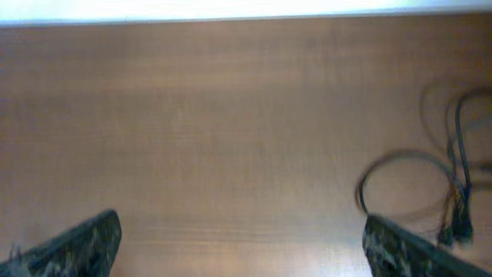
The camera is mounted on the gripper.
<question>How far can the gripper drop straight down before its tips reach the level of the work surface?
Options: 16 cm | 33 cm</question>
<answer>33 cm</answer>
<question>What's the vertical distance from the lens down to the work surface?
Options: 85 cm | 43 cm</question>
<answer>43 cm</answer>
